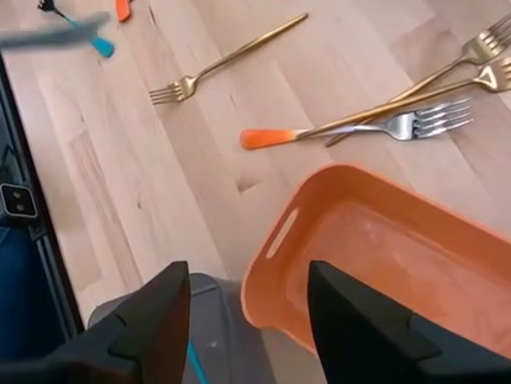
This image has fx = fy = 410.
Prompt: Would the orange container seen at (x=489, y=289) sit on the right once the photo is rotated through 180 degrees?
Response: no

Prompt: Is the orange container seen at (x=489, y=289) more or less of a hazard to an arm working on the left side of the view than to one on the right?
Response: less

